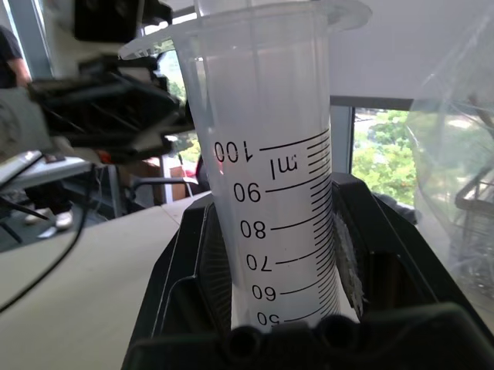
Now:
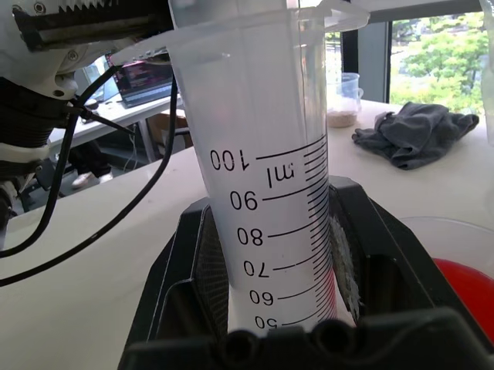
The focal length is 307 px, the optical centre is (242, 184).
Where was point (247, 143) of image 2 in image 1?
moved
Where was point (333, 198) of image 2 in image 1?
on the gripper
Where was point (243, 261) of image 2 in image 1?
moved
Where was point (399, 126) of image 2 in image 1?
hidden
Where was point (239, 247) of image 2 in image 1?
moved
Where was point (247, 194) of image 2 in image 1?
moved
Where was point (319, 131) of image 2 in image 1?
on the gripper
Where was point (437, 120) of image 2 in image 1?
hidden
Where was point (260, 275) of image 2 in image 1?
moved
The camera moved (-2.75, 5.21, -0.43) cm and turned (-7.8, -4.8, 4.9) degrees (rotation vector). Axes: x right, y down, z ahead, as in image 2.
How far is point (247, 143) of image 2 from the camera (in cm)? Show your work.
In image 1: it moved, so can't triangulate
Depth by eye ≈ 6.6 cm
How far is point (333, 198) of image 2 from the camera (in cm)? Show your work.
In image 1: it moves with the camera, so can't triangulate
Depth by eye ≈ 7.9 cm
